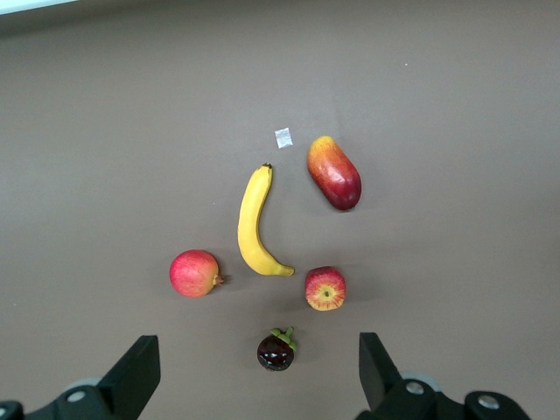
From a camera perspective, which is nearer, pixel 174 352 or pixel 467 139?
pixel 467 139

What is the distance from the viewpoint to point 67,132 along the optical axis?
58.8 cm

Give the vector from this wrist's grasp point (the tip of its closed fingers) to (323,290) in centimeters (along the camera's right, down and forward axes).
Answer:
(7.3, 5.5, 35.8)

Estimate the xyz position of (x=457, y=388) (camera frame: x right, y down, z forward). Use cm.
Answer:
(30.2, 30.1, 58.1)

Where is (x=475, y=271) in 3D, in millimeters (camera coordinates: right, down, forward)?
(321, 96, 561)

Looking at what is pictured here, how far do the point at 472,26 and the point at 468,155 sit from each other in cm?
20.0

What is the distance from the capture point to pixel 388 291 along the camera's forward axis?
57.4 cm

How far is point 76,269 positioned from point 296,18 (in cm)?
57.9

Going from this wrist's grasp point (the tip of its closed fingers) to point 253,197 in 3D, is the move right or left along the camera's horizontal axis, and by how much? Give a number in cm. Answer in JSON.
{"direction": "left", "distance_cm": 3.7}

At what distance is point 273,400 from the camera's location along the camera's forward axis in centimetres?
60.7

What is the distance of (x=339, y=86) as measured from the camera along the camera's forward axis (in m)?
0.549

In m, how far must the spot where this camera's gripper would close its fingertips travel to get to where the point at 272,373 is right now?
0.492

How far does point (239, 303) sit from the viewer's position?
595mm

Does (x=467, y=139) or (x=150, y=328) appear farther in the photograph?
(x=150, y=328)

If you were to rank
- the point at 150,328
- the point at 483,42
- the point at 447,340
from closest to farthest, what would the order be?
1. the point at 483,42
2. the point at 447,340
3. the point at 150,328

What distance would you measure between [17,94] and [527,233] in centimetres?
89.6

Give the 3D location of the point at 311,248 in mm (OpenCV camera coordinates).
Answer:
(50, 58, 578)

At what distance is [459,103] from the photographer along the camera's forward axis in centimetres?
53.8

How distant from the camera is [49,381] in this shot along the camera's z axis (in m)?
0.635

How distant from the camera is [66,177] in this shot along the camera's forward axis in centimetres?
59.6

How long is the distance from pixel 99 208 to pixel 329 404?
0.537 metres

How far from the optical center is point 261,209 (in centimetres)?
55.6

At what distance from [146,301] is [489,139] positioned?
64.3 cm

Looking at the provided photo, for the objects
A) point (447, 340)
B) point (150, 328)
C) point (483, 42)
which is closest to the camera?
point (483, 42)

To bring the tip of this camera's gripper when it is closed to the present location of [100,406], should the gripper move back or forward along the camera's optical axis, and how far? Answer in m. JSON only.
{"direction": "back", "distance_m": 0.065}

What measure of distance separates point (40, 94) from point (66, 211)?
20.8 cm
